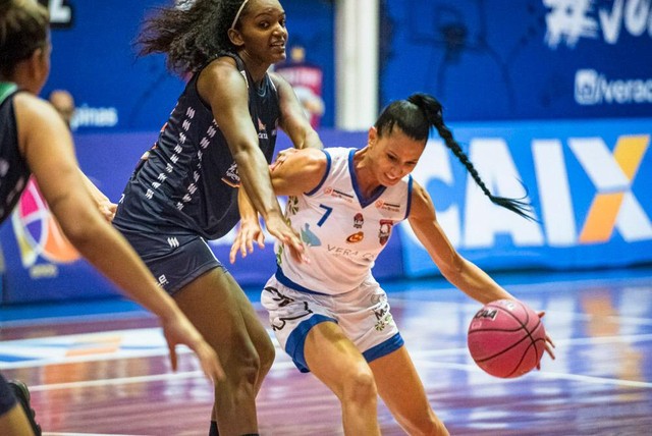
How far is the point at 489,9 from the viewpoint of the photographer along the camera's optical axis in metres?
26.3

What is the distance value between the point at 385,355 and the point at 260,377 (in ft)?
2.18

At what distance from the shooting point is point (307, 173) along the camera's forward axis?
311 inches

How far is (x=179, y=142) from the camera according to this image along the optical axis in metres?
7.93

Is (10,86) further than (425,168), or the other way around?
(425,168)

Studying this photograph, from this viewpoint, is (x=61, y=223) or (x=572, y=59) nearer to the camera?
(x=61, y=223)

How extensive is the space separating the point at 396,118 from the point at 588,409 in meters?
3.98

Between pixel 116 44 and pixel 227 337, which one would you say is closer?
pixel 227 337

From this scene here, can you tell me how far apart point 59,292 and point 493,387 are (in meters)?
6.44

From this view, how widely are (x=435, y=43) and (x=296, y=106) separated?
1759 centimetres

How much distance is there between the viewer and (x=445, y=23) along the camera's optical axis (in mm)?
25785

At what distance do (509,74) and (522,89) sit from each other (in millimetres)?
358

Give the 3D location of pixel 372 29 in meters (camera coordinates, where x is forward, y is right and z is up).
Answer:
(24.55, 0.64, 2.61)

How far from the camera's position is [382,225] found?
802 cm

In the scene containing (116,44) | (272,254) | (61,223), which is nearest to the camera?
(61,223)

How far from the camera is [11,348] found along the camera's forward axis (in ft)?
46.8

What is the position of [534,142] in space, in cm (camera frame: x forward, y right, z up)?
(2078, 243, 89)

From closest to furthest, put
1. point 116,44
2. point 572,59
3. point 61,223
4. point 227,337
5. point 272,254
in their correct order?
1. point 61,223
2. point 227,337
3. point 272,254
4. point 116,44
5. point 572,59

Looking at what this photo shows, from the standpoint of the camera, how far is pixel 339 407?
36.9ft

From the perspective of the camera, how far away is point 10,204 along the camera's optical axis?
5.01 meters

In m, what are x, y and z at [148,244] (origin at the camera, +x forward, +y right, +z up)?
(7.80, -0.78, -0.12)

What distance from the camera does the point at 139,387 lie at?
12.2 meters

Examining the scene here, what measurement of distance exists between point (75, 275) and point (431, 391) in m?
6.46
